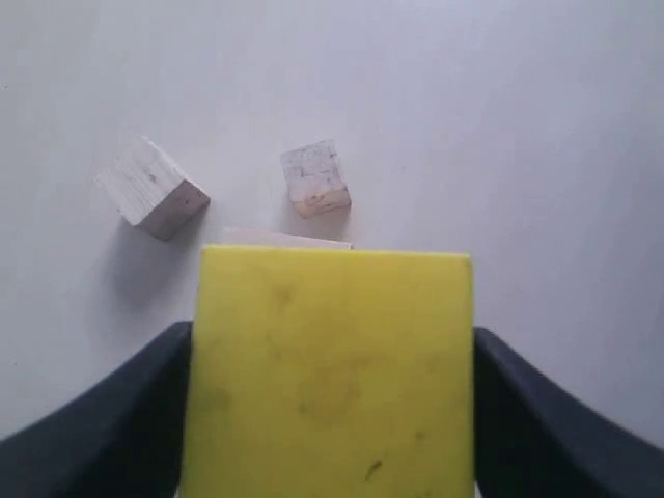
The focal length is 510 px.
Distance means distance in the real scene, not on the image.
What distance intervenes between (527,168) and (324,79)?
0.564 feet

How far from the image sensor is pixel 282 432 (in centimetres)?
10.5

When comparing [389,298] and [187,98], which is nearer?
[389,298]

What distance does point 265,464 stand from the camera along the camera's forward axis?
0.342ft

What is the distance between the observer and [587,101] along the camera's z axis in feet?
1.240

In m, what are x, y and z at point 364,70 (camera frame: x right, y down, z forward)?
(0.028, -0.125, 0.411)

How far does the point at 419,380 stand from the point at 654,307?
302 millimetres

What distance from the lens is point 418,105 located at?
1.301ft

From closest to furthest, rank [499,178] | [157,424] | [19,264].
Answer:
1. [157,424]
2. [499,178]
3. [19,264]

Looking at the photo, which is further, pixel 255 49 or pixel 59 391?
pixel 255 49

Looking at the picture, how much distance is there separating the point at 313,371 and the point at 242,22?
396 millimetres

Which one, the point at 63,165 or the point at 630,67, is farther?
the point at 63,165

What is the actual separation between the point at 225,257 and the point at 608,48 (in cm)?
38.5

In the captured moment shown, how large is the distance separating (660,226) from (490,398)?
1.045 feet

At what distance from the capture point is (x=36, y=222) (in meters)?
0.419

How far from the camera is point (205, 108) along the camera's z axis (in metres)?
0.423

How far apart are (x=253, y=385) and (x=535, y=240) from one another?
299 millimetres

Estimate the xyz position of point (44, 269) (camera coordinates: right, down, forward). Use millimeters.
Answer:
(-226, 34, 408)

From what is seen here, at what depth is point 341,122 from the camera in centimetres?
40.2

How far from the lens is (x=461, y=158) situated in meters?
0.381

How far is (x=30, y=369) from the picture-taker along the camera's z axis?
0.389 metres

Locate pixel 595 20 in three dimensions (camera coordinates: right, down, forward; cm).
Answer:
(20.2, -15.7, 39.3)

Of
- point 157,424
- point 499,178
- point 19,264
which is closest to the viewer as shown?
point 157,424
